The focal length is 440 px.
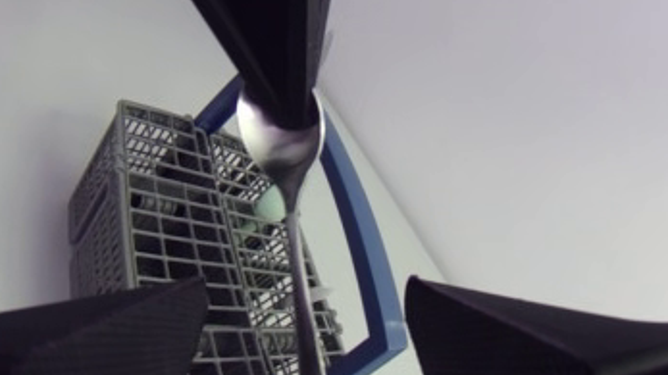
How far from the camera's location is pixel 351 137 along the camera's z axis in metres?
0.883

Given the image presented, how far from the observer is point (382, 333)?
17.8cm

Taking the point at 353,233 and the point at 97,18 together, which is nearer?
the point at 353,233

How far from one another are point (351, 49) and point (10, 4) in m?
0.674

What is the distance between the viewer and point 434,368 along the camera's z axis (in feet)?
0.318

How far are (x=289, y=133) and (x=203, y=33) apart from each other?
0.646m

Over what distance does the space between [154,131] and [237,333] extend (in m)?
0.154

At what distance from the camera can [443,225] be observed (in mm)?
802

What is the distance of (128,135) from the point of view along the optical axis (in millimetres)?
269

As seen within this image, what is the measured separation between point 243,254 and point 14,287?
0.174 m

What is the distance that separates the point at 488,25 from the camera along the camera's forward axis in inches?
29.33

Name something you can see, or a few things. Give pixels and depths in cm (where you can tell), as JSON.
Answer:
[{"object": "spoon", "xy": [303, 283]}, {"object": "basket", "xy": [166, 243], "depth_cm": 23.7}]

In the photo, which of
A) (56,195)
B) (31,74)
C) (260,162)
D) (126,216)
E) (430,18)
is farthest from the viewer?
(430,18)

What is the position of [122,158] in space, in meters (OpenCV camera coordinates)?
(-0.129, -0.017, 0.244)

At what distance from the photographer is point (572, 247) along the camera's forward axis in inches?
26.51

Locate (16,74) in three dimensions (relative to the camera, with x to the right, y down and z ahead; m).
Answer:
(-0.322, -0.114, 0.349)

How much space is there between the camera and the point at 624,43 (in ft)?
1.993

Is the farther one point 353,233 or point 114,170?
point 114,170
